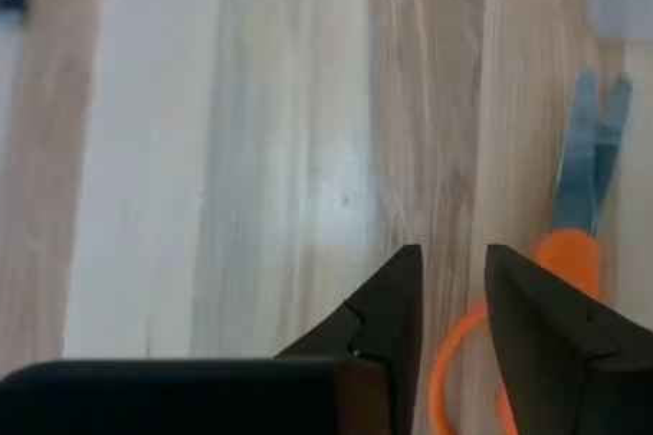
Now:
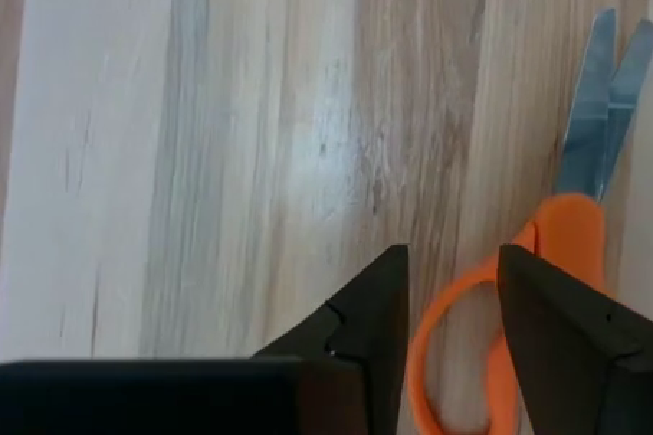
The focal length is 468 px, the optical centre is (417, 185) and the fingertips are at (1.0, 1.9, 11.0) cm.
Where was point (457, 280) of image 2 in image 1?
[469, 313]
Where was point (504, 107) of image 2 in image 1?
[503, 158]
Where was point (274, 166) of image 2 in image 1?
[303, 219]
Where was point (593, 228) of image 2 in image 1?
[590, 260]
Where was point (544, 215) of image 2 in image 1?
[544, 250]
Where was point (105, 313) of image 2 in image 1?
[157, 351]
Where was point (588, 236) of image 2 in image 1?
[586, 268]
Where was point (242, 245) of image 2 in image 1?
[277, 289]
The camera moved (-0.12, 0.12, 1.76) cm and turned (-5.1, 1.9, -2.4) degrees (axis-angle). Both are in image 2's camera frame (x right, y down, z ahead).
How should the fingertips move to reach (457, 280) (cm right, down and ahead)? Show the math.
In image 1: (469, 313)
Lens distortion: small
Corrected for the turn = (469, 313) rotated by (5.1, -1.9, 2.4) degrees = (448, 271)
Shift in x = 448 - 457 = -9 px, too small to triangulate
Estimated depth ≈ 12.7 cm
Right of the camera = (x - centre x) · depth / focal length = (457 - 417) · 12.7 / 468 = 1.1 cm
Down from the camera = (y - centre y) · depth / focal length = (280 - 185) · 12.7 / 468 = 2.6 cm
From the fingertips = (right, down, depth) - fingertips = (1.1, 2.6, 12.7) - (1.0, 1.9, 11.0) = (0.1, 0.7, 1.7) cm
Between the fingers? maybe
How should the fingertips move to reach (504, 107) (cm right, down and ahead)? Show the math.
In image 1: (503, 158)
Lens distortion: small
Corrected for the turn = (503, 158) rotated by (5.1, -1.9, 2.4) degrees = (490, 119)
Shift in x = 490 - 504 = -14 px
Pixels from centre = 490 - 417 = 73 px
Depth = (focal length · move right - pixels from centre · move ahead) / shift = (468 · (-0.12) - 73 · 1.76) / (-14) = (-56.16 - 128.48) / (-14) = -184.64 / (-14) = 13.2 cm
Right of the camera = (x - centre x) · depth / focal length = (504 - 417) · 13.2 / 468 = 2.5 cm
Down from the camera = (y - centre y) · depth / focal length = (107 - 185) · 13.2 / 468 = -2.2 cm
From the fingertips = (right, down, depth) - fingertips = (2.5, -2.2, 13.2) - (1.0, 1.9, 11.0) = (1.5, -4.1, 2.2) cm
Between the fingers? no
